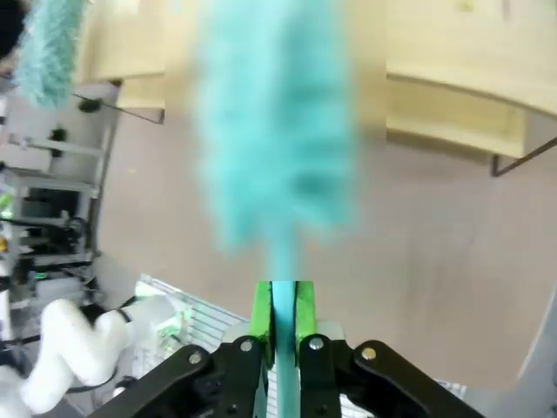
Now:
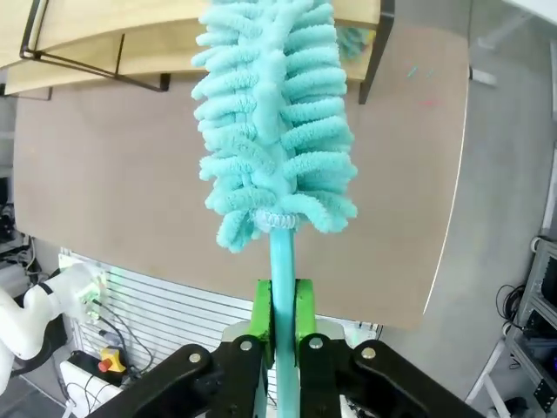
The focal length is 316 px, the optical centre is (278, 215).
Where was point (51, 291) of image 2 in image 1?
[130, 320]
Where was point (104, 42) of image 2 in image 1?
hidden
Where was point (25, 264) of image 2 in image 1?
[83, 279]
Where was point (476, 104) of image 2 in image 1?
out of view
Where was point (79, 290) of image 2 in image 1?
[159, 323]
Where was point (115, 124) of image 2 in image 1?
hidden
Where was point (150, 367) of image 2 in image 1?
hidden
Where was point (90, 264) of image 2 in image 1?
[175, 298]
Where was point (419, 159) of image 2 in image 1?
[538, 233]
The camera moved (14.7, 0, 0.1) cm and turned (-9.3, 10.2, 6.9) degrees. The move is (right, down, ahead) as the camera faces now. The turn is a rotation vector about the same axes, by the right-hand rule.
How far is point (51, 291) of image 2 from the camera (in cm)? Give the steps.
In image 1: (130, 320)
Lens distortion: too large to triangulate
Depth ≈ 73.9 cm
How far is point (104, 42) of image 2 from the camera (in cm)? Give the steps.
In image 1: hidden, so can't triangulate
Depth ≈ 43.7 cm
